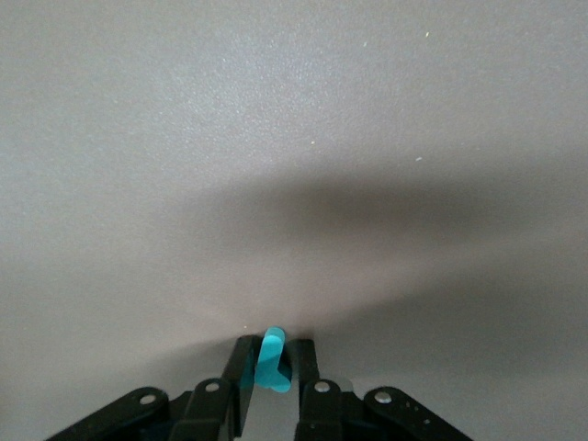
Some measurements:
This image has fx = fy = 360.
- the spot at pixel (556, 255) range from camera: 14.2cm
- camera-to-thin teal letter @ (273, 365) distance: 14.6cm
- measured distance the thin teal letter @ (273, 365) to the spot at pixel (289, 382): 1.1cm
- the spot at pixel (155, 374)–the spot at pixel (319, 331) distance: 8.0cm
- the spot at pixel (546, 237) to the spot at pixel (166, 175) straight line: 15.6cm
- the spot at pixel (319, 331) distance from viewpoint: 15.6cm
